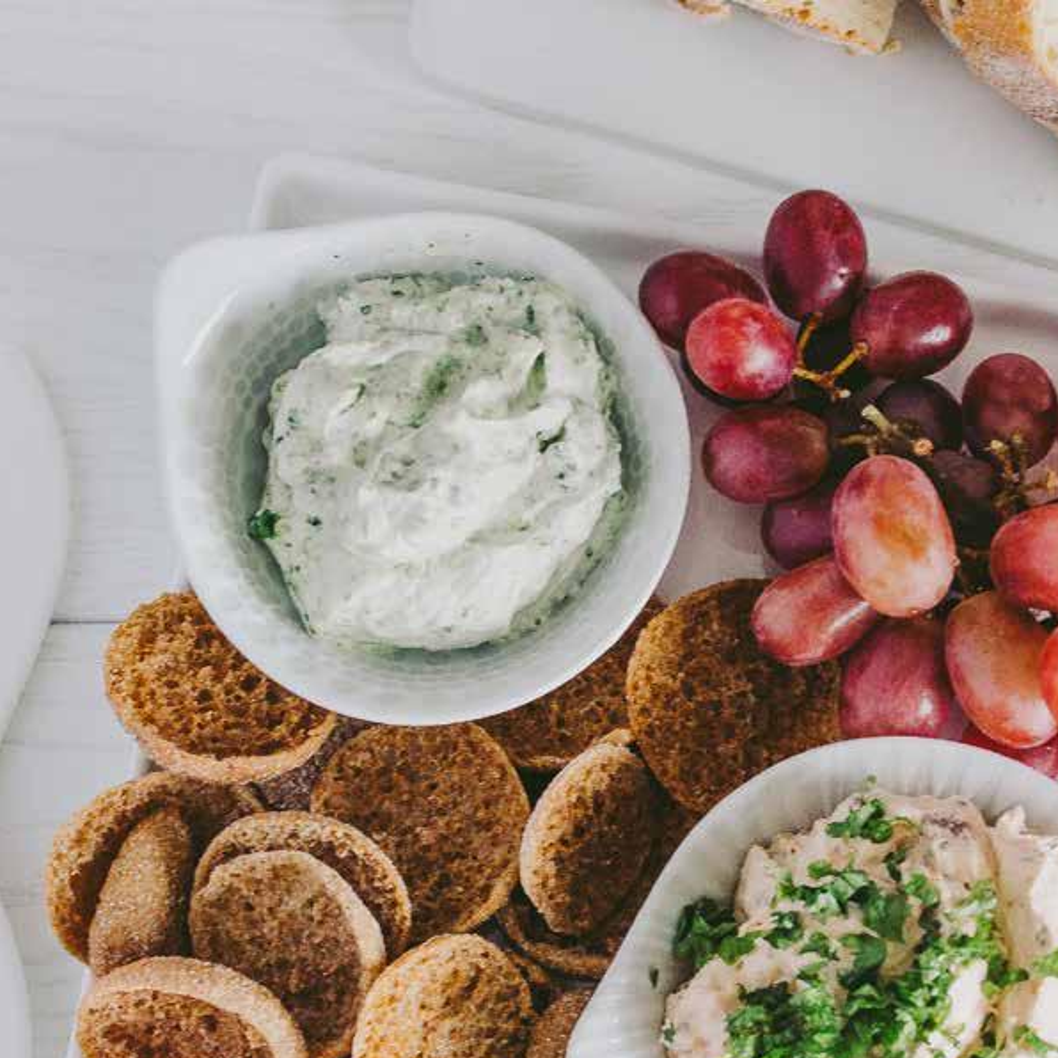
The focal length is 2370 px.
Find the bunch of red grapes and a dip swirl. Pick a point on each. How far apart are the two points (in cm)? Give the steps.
Bunch of red grapes: pixel (991, 521), depth ≈ 42.2 cm
Dip swirl: pixel (439, 460), depth ≈ 39.0 cm
Offset across the image ≈ 9.6 cm
Depth offset = 42.2 - 39.0 = 3.2 cm
Straight-line distance = √(offset across the image² + depth offset²) = √(9.6² + 3.2²) = 10.1 cm
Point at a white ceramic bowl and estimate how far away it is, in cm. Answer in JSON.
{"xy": [716, 861], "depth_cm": 41.5}
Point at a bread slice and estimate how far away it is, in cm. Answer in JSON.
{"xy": [190, 1041], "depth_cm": 42.3}
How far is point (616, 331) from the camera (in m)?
0.416
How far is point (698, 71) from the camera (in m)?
0.448
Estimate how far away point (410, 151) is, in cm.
45.9
